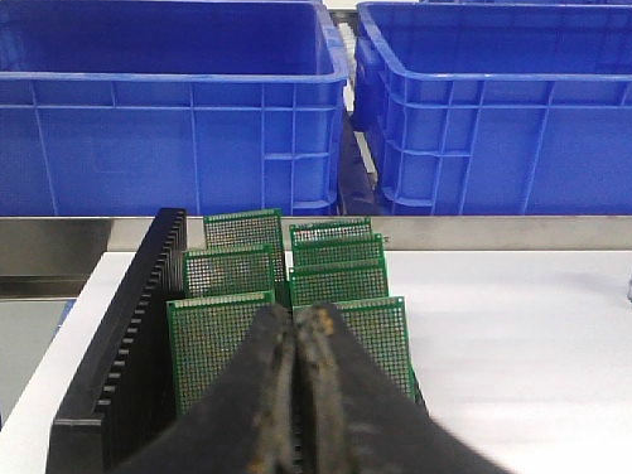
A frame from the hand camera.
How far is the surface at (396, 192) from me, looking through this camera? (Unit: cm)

62.5 cm.

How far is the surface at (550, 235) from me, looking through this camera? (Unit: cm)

64.4 cm.

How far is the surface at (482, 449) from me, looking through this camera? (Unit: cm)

38.3 cm.

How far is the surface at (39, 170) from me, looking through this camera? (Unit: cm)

57.6 cm.

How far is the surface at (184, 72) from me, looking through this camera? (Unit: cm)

83.8 cm.

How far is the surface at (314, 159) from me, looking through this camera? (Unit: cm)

59.2 cm.

